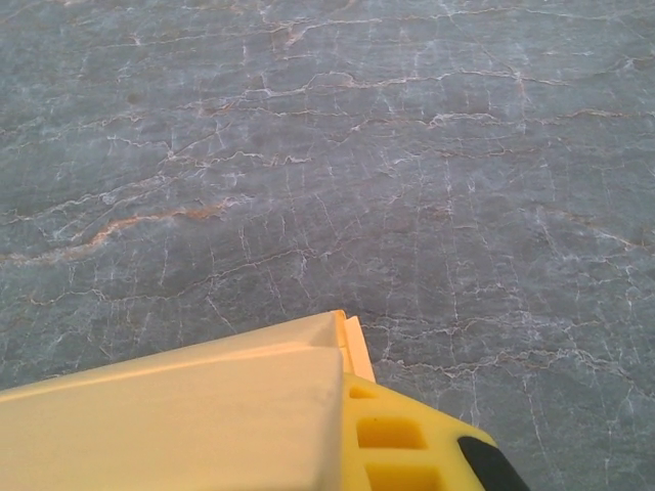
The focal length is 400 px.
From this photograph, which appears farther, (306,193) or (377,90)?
(377,90)

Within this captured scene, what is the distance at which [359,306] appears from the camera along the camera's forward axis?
199mm

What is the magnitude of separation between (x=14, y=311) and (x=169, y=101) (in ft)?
0.555

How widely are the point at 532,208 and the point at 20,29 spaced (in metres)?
0.463

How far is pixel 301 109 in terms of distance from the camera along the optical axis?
27.0 centimetres

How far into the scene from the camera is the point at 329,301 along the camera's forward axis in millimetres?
202

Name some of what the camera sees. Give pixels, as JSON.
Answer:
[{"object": "pale panel", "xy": [184, 418]}]

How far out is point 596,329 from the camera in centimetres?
17.9

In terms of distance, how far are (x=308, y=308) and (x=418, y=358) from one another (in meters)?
0.058

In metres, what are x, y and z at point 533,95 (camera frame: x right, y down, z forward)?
(0.127, -0.092, 0.250)

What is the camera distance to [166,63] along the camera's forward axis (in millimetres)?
315

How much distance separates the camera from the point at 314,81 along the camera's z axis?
283 millimetres

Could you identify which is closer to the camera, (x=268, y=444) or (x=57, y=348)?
(x=268, y=444)

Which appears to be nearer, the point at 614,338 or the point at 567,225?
the point at 614,338

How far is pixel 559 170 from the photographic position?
222 mm

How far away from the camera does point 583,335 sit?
179mm

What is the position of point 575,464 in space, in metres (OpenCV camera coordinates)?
(0.096, 0.088, 0.156)

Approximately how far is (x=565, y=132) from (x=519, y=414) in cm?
16.3
